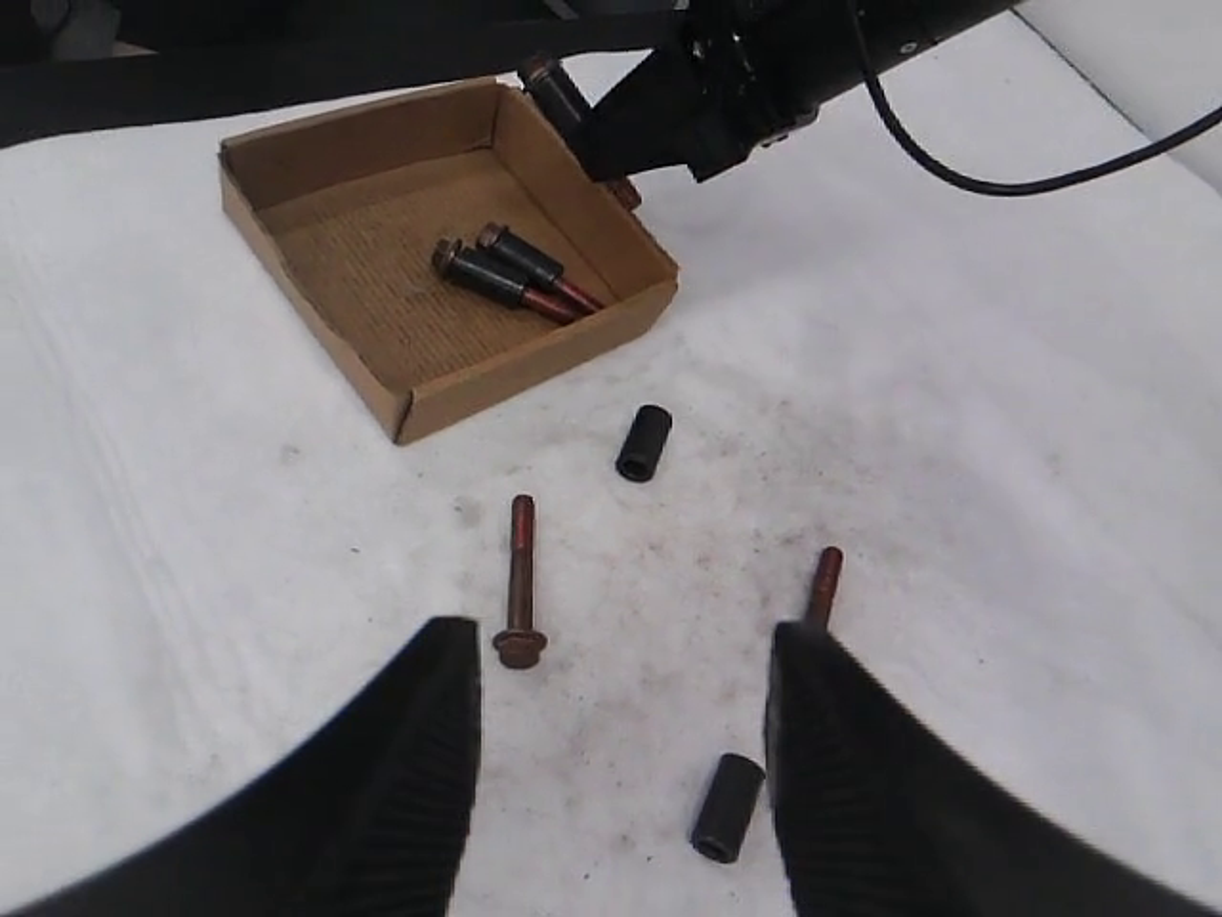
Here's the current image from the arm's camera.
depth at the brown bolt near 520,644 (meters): 0.35
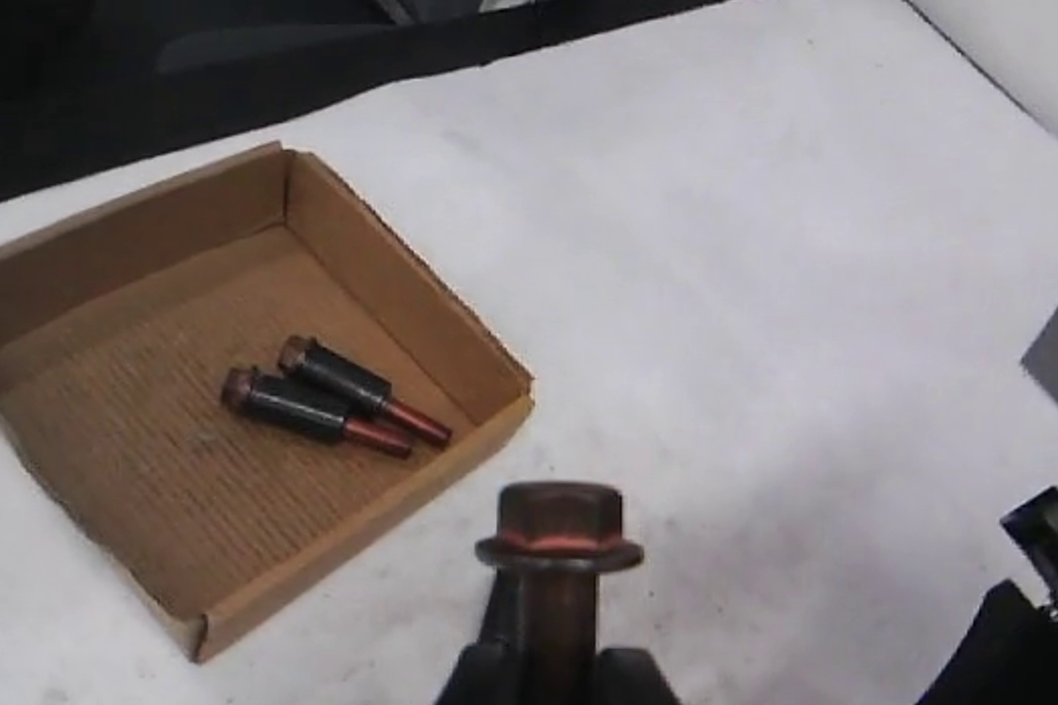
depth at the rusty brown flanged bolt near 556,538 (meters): 0.11
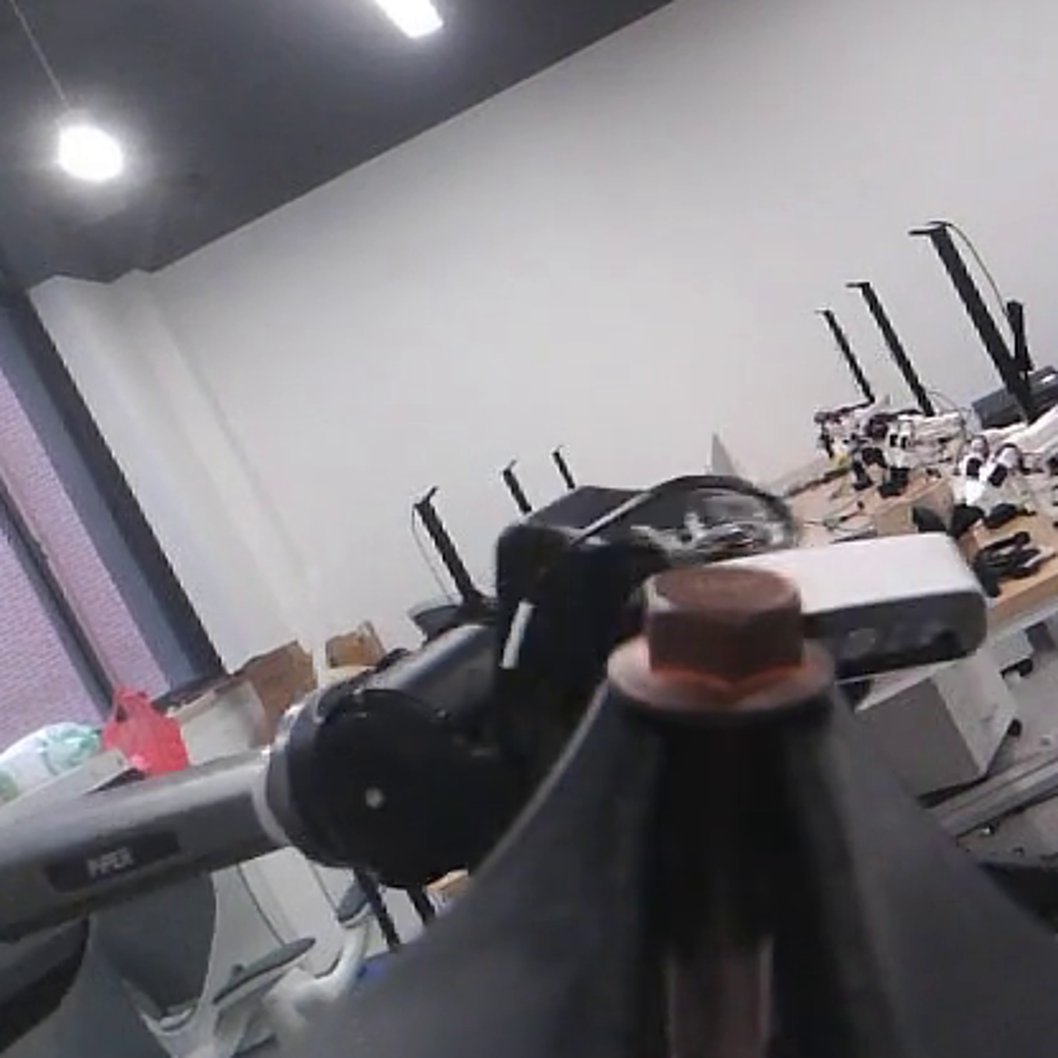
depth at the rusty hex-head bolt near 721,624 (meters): 0.11
